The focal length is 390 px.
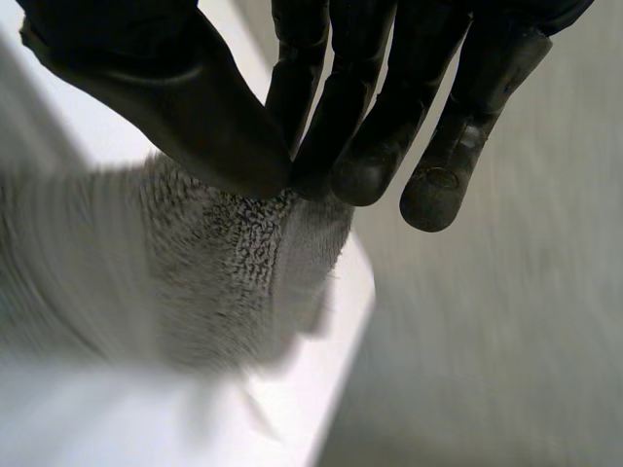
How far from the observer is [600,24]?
0.482 meters

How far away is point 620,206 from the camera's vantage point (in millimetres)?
527
